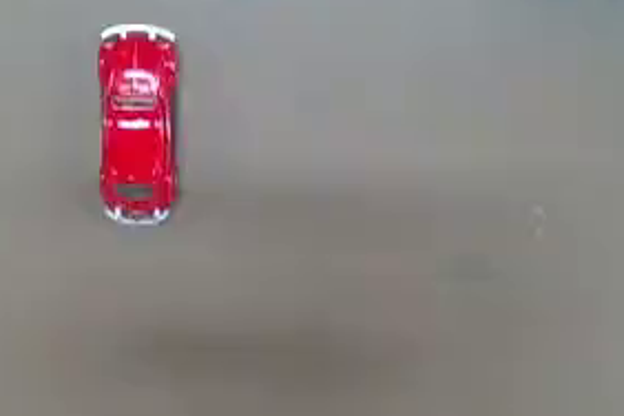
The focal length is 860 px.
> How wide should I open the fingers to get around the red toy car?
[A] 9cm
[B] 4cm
[B]
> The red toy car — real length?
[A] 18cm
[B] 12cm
[B]
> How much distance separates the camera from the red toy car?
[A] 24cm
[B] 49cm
[B]
